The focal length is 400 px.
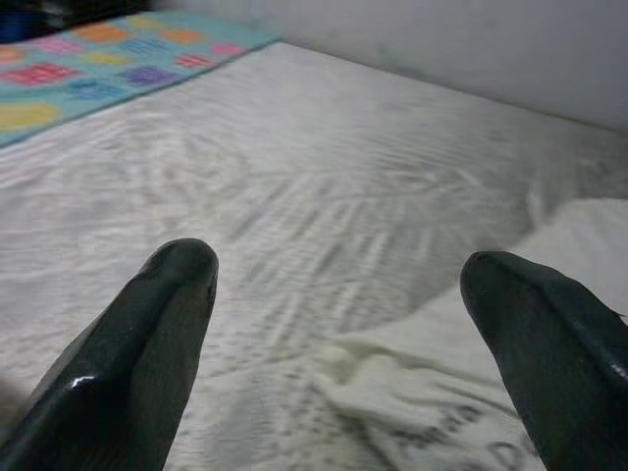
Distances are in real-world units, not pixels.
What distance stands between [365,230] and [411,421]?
38.2 cm

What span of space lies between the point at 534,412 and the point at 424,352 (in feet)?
1.069

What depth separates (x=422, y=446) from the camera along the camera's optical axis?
13.86 inches

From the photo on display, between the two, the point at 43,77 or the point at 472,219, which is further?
the point at 43,77

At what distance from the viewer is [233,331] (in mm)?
503

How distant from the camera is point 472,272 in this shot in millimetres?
103

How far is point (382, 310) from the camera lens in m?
0.565

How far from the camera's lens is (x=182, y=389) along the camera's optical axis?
0.082 m

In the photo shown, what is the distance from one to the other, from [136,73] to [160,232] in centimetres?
66.7

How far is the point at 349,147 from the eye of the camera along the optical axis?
92.1 centimetres

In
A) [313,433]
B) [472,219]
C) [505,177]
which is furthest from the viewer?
[505,177]

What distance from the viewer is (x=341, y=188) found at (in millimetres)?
785

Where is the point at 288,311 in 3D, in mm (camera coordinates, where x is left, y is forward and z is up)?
(39, 538, -102)

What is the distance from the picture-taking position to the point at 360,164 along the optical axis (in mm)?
872

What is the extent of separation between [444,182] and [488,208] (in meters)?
0.108

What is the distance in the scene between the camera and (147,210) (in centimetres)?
65.7

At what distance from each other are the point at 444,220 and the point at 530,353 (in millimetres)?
714

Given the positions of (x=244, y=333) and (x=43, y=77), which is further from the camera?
(x=43, y=77)

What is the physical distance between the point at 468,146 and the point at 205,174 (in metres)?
0.655

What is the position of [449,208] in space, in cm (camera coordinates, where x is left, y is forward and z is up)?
(-26.0, 79.3, 5.3)

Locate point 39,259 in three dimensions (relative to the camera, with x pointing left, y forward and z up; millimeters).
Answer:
(384, 551, -33)

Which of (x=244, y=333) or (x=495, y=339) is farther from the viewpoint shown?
(x=244, y=333)

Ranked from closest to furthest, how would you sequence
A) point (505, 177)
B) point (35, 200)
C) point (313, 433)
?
point (313, 433), point (35, 200), point (505, 177)
